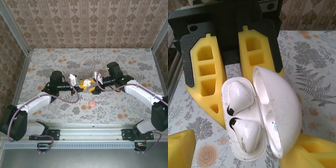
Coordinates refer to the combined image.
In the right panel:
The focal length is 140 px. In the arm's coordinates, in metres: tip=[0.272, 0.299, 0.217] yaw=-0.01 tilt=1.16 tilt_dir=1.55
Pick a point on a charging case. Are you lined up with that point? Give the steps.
Charging case: pixel (288, 108)
Where the gripper would land, going straight down: (235, 135)
Error right in the picture ≈ 0.023 m
Error up in the picture ≈ -0.003 m
Picture right, in the arm's axes = (cos(yaw), sin(yaw)) = (cos(-0.01), sin(-0.01)) = (1.000, -0.010)
Picture up, in the arm's axes = (-sin(yaw), cos(yaw)) = (0.010, 1.000)
Move = error right × picture right + error up × picture up = 0.023 × (1.000, -0.010) + (-0.003) × (0.010, 1.000) = (0.023, -0.003) m
Goal = tip + move = (0.272, 0.299) + (0.023, -0.003) = (0.295, 0.296) m
Length of the move = √(0.023² + (-0.003)²) = 0.023 m
Lined up (within 0.02 m)? 0.023 ≥ 0.02, so no
